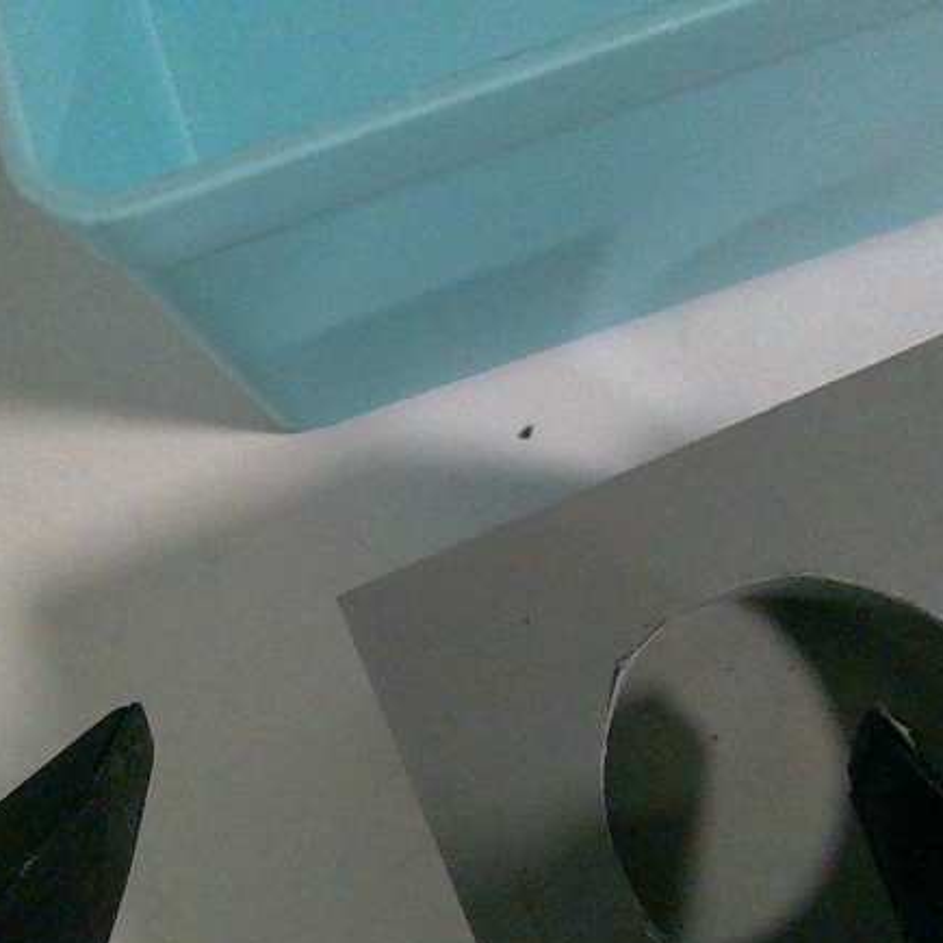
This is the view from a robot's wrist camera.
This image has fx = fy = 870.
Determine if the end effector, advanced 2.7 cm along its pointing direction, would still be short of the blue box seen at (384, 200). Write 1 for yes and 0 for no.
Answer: 1
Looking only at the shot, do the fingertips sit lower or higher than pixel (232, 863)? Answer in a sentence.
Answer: In the shot, the fingertips appear higher than pixel (232, 863).
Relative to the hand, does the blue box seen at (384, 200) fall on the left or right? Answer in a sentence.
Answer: For alignment with the blue box seen at (384, 200), the direction of travel is left.
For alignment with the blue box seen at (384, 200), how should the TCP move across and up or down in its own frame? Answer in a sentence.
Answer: To center the blue box seen at (384, 200) on the tool axis, the gripper moves 1.2 cm left and 5.0 cm up.
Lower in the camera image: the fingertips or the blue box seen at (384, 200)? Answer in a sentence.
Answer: The fingertips are lower in the camera image.
